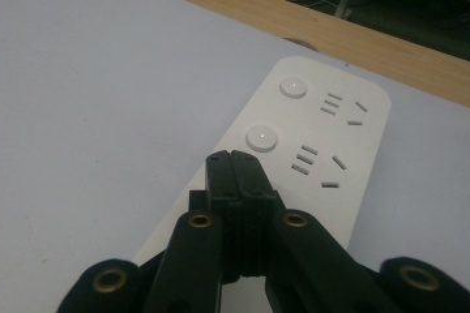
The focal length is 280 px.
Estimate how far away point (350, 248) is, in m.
0.137
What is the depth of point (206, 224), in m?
0.069
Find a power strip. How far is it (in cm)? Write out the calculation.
Pixel: (308, 124)
Opposite edges: (256, 93), (369, 172)
Span in the image = sqrt((369 - 256)**2 + (172 - 93)**2) = 138 px
True span ~ 6.5 cm
Distance = focal length * true span / span in the image = 280 * 6.5 / 138 = 13.2 cm
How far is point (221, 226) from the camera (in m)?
0.068
